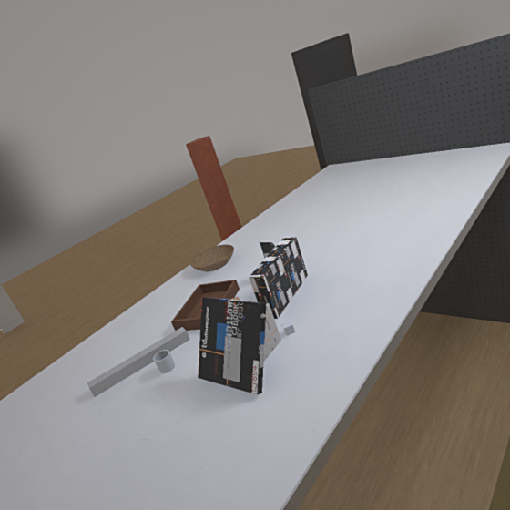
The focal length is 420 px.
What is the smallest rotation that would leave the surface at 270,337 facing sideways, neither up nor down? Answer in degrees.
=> 0
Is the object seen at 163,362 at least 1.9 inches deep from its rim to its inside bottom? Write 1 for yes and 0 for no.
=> 0
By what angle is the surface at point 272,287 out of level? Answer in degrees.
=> 89
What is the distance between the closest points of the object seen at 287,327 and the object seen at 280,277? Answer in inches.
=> 1.9
